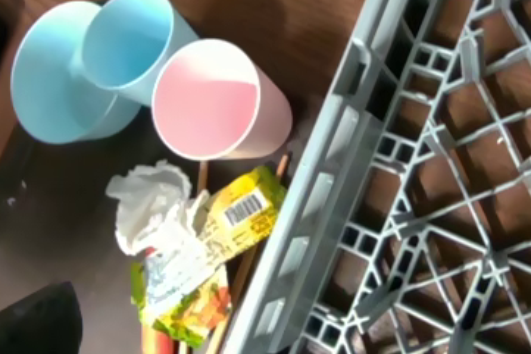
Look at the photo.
If the tissue at <149, 201> is the target, is a leftward correction in the camera view the wrong move?
Answer:
No.
On which side of the tissue at <149, 201>, right or left as the camera sees it, should a brace go so it doesn't tip when the gripper pushes it sideways?
Answer:
Left.
